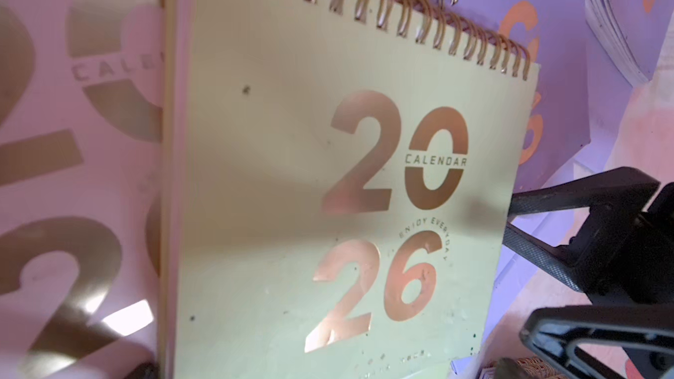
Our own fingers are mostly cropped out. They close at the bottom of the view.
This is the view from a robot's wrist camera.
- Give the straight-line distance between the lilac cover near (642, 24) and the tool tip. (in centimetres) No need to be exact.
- 32cm
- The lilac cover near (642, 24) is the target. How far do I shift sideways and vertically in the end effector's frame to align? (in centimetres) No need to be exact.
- right 23cm; up 8cm
